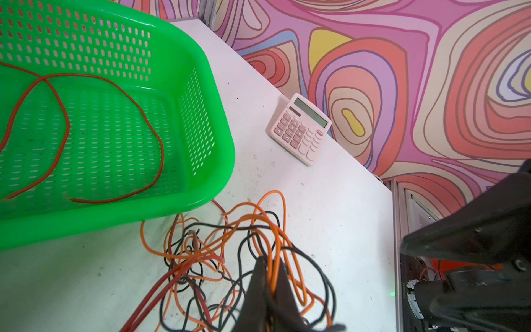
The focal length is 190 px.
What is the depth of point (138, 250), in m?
0.205
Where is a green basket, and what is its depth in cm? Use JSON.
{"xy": [100, 38], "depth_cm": 24.6}
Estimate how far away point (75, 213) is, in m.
0.124
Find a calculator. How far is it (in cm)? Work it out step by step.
Location: (301, 126)
Endpoints: (281, 113), (321, 143)
Size in the image = √((321 - 281)² + (143 - 113)²) = 50 px
Actual size ≈ 11.7 cm
Distance from the camera = focal length · actual size / size in the image = 190 · 11.7 / 50 = 44.5 cm
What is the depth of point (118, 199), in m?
0.215
